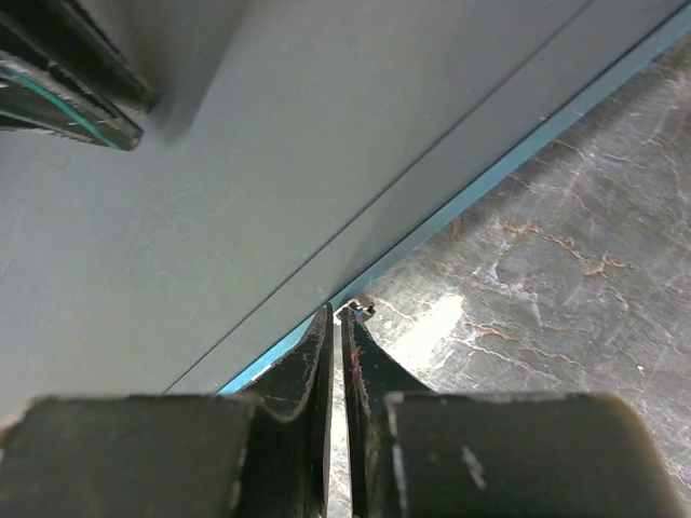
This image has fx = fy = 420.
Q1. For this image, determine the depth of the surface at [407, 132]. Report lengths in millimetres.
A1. 131 millimetres, roughly.

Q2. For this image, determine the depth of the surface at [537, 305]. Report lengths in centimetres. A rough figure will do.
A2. It's about 17 centimetres away.

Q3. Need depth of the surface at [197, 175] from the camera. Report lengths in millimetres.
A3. Looks like 162 millimetres.

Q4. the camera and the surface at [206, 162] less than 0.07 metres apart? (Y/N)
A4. N.

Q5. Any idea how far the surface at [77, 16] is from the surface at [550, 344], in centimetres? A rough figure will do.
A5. 20 centimetres

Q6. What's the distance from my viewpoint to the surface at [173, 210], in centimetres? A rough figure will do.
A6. Roughly 17 centimetres.

